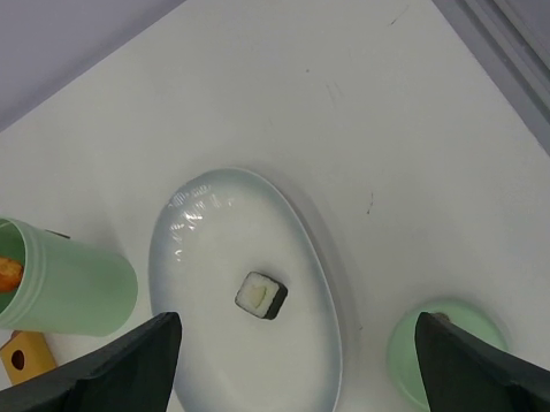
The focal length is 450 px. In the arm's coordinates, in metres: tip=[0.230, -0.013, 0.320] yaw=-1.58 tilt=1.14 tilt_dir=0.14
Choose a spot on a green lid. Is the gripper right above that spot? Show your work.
Green lid: at (407, 358)
Where the gripper would land: (399, 359)
Error right in the picture ≈ 0.009 m
Error up in the picture ≈ 0.000 m
Picture right, in the arm's axes = (cos(yaw), sin(yaw)) = (cos(-1.58), sin(-1.58)) = (-0.009, -1.000)
Picture up, in the arm's axes = (-sin(yaw), cos(yaw)) = (1.000, -0.009)
Move = error right · picture right + error up · picture up = 0.009 · (-0.009, -1.000) + 0.000 · (1.000, -0.009) = (0.000, -0.009) m
Goal = tip + move = (0.230, -0.013) + (0.000, -0.009) = (0.230, -0.022) m
Distance to move = √(0.000² + (-0.009)²) = 0.009 m
Lined up (within 0.02 m)? 0.009 < 0.02, so yes
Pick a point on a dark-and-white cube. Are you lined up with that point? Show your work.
Dark-and-white cube: at (260, 295)
Where the gripper would land: (399, 359)
Error right in the picture ≈ -0.133 m
Error up in the picture ≈ 0.066 m
Picture right, in the arm's axes = (cos(yaw), sin(yaw)) = (cos(-1.58), sin(-1.58)) = (-0.009, -1.000)
Picture up, in the arm's axes = (-sin(yaw), cos(yaw)) = (1.000, -0.009)
Move = error right · picture right + error up · picture up = -0.133 · (-0.009, -1.000) + 0.066 · (1.000, -0.009) = (0.067, 0.132) m
Goal = tip + move = (0.230, -0.013) + (0.067, 0.132) = (0.297, 0.119) m
Distance to move = √(0.067² + 0.132²) = 0.148 m
Lined up (within 0.02 m)? 0.148 ≥ 0.02, so no
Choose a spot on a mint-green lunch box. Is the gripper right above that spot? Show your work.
Mint-green lunch box: at (73, 295)
Where the gripper would land: (399, 359)
Error right in the picture ≈ -0.311 m
Error up in the picture ≈ 0.065 m
Picture right, in the arm's axes = (cos(yaw), sin(yaw)) = (cos(-1.58), sin(-1.58)) = (-0.009, -1.000)
Picture up, in the arm's axes = (-sin(yaw), cos(yaw)) = (1.000, -0.009)
Move = error right · picture right + error up · picture up = -0.311 · (-0.009, -1.000) + 0.065 · (1.000, -0.009) = (0.068, 0.310) m
Goal = tip + move = (0.230, -0.013) + (0.068, 0.310) = (0.298, 0.297) m
Distance to move = √(0.068² + 0.310²) = 0.317 m
Lined up (within 0.02 m)? 0.317 ≥ 0.02, so no
